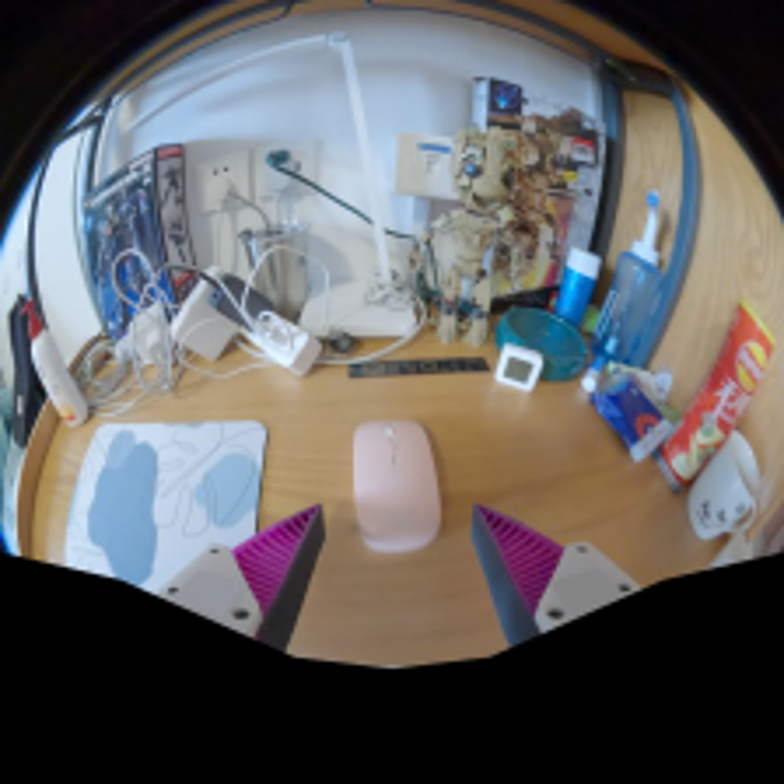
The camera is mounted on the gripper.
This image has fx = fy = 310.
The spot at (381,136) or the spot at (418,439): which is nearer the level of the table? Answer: The spot at (418,439)
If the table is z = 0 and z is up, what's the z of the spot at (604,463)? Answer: Approx. 0.000 m
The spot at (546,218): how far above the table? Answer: Approx. 0.164 m
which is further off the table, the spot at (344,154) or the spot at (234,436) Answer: The spot at (344,154)
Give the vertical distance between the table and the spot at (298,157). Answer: Approx. 0.227 m
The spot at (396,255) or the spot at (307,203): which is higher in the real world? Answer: The spot at (307,203)
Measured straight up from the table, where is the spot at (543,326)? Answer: Approx. 0.021 m
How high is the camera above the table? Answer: Approx. 0.214 m
